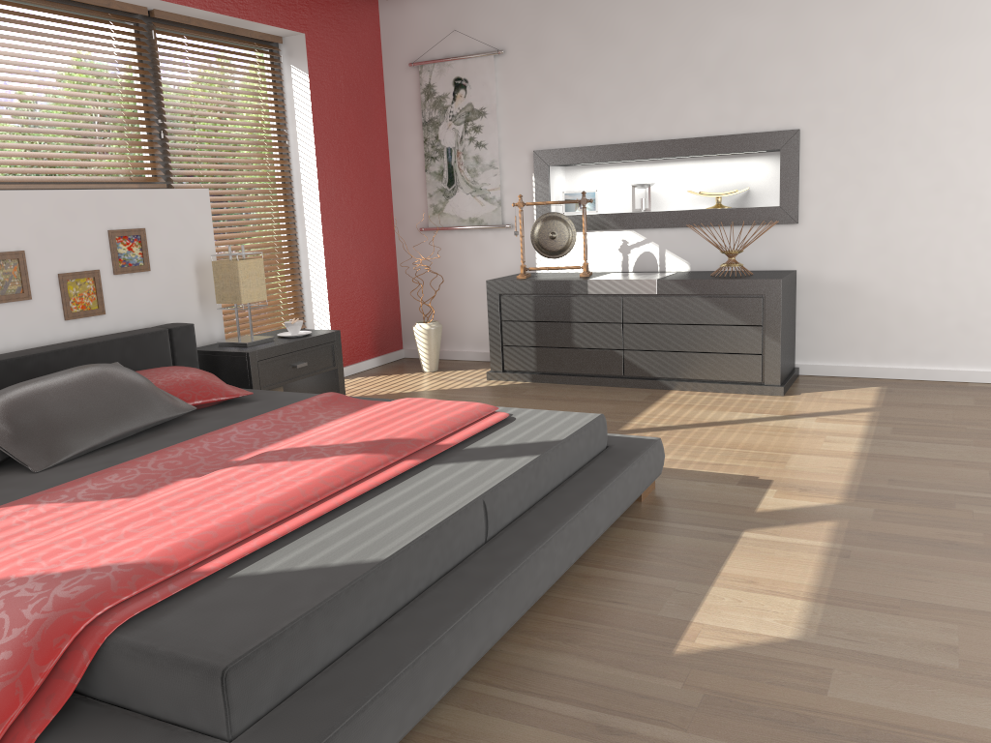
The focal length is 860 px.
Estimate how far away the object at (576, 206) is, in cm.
547.0
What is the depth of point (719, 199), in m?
5.031
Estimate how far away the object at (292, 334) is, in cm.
452.8
